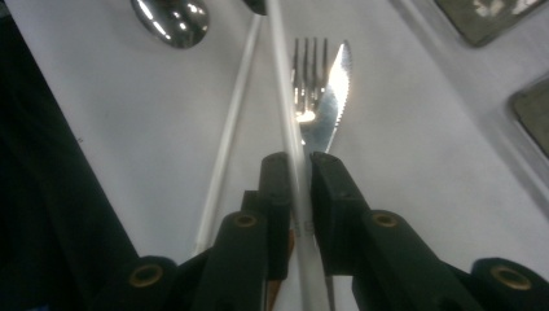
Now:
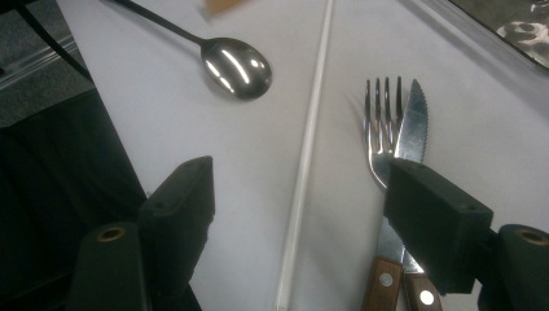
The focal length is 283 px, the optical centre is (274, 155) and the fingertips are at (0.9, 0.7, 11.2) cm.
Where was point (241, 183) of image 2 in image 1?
[170, 134]
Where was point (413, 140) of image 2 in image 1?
[333, 103]
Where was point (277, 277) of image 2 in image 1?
[199, 219]
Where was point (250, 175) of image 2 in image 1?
[179, 127]
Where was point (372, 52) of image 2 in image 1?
[310, 6]
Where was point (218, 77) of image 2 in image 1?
[150, 19]
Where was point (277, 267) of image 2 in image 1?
[199, 210]
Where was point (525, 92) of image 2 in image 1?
[445, 62]
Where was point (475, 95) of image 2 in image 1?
[400, 60]
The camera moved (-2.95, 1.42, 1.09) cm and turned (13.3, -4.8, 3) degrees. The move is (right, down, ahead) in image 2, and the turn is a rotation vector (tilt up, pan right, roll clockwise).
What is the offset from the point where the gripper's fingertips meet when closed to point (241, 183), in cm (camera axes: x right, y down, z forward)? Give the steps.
Same point in image 1: (170, 134)
Lens distortion: small
Without the rotation = (170, 134) rotated by (-13.3, 4.8, -3) degrees = (196, 205)
Parallax in x = 196 − 241 = -45 px
Pixels from centre = 196 − 274 = -78 px
Depth = (focal length × move right − pixels from centre × move ahead) ÷ parallax = (283 × (-2.95) − (-78) × 1.09) ÷ (-45) = (-834.85 − (-85.02)) ÷ (-45) = -749.83 ÷ (-45) = 16.7 cm
Right of the camera = (x − centre x) × depth ÷ focal length = (241 − 274) × 16.7 ÷ 283 = -1.9 cm
Down from the camera = (y − centre y) × depth ÷ focal length = (183 − 155) × 16.7 ÷ 283 = 1.7 cm
Offset = (right, down, depth) − fingertips = (-1.9, 1.7, 16.7) − (0.9, 0.7, 11.2) = (-2.8, 1.0, 5.5) cm
Between the fingers? no
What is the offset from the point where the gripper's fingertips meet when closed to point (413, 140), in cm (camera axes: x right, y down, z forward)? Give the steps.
Same point in image 1: (333, 103)
Lens distortion: small
Without the rotation = (333, 103) rotated by (-13.3, 4.8, -3) degrees = (356, 165)
Parallax in x = 356 − 413 = -57 px
Pixels from centre = 356 − 274 = 82 px
Depth = (focal length × move right − pixels from centre × move ahead) ÷ parallax = (283 × (-2.95) − 82 × 1.09) ÷ (-57) = (-834.85 − 89.38) ÷ (-57) = -924.23 ÷ (-57) = 16.2 cm
Right of the camera = (x − centre x) × depth ÷ focal length = (413 − 274) × 16.2 ÷ 283 = 8.0 cm
Down from the camera = (y − centre y) × depth ÷ focal length = (140 − 155) × 16.2 ÷ 283 = -0.9 cm
Offset = (right, down, depth) − fingertips = (8.0, -0.9, 16.2) − (0.9, 0.7, 11.2) = (7.1, -1.6, 5.0) cm
Between the fingers? no
